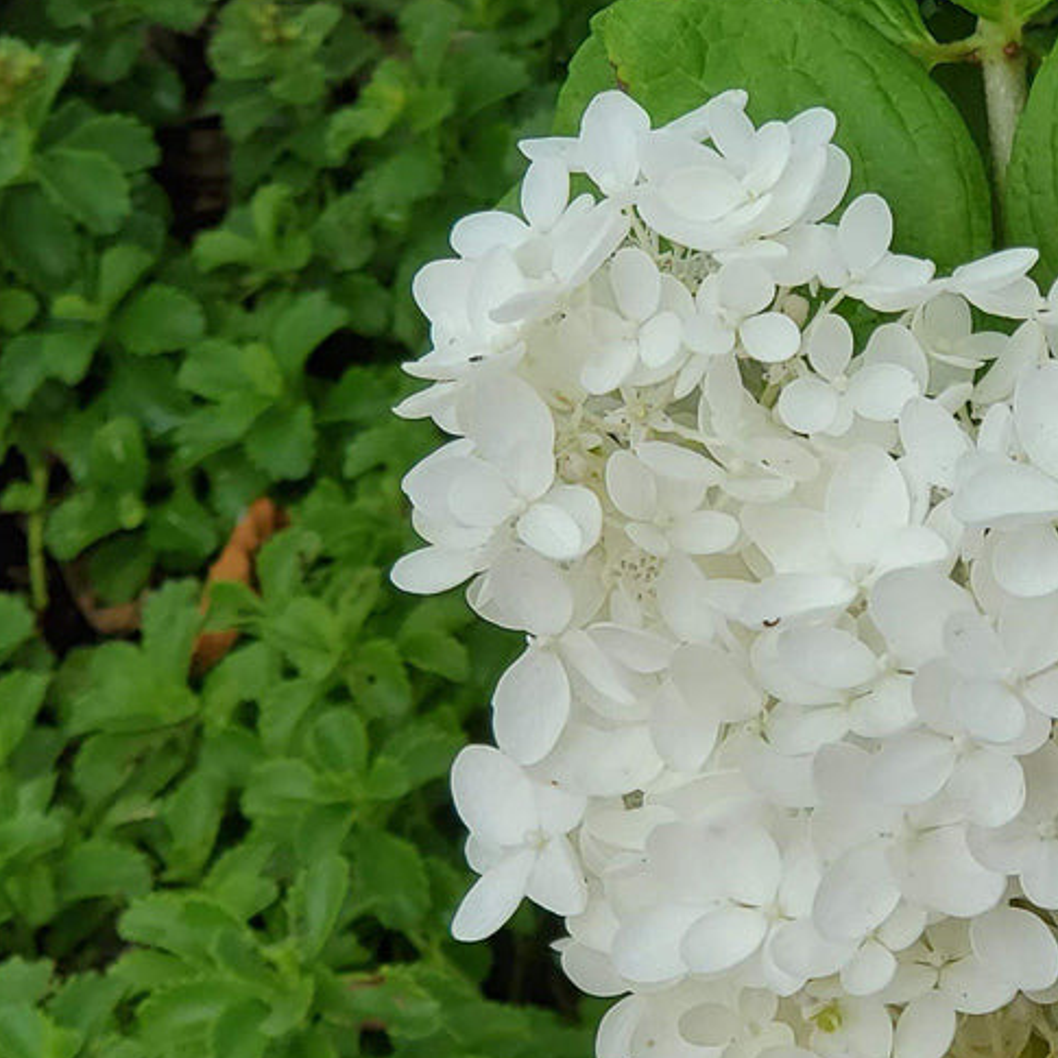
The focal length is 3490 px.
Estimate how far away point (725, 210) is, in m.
0.432
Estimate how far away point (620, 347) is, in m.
0.427
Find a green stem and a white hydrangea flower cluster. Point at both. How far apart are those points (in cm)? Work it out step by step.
Green stem: pixel (1000, 97), depth ≈ 50.6 cm
White hydrangea flower cluster: pixel (1046, 696), depth ≈ 40.7 cm
Offset across the image ≈ 8.3 cm
Depth offset = 50.6 - 40.7 = 9.9 cm
Total distance = sqrt(offset across the image^2 + depth offset^2) = sqrt(8.3^2 + 9.9^2) = 12.9 cm
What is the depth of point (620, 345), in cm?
42.7
